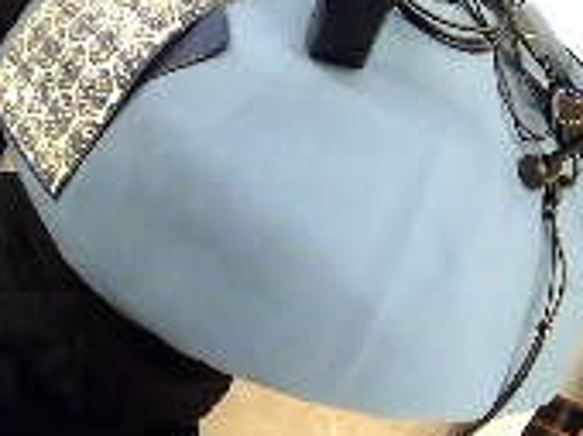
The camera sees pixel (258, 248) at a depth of 161 mm.
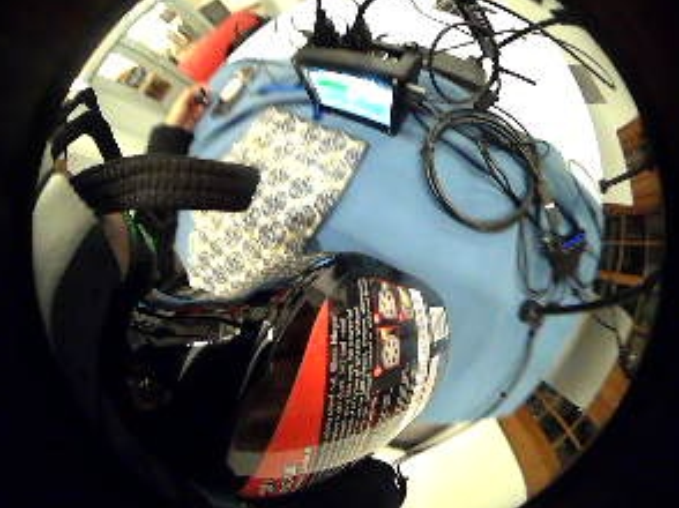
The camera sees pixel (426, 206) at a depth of 185 mm.
